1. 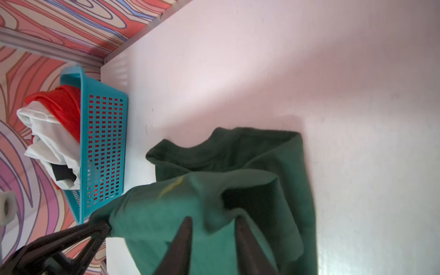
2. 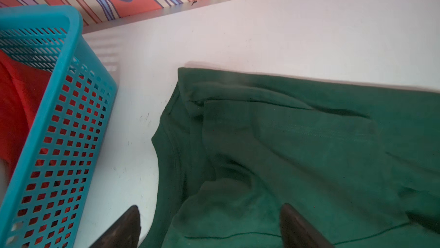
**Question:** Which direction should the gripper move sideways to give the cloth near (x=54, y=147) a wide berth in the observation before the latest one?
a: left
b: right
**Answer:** b

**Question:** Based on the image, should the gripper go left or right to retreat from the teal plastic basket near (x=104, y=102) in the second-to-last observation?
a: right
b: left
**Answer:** a

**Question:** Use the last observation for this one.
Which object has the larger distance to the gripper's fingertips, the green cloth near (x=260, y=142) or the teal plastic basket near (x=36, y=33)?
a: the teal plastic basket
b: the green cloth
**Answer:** a

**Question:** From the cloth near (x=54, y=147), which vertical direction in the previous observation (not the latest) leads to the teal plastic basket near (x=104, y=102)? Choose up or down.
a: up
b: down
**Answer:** a

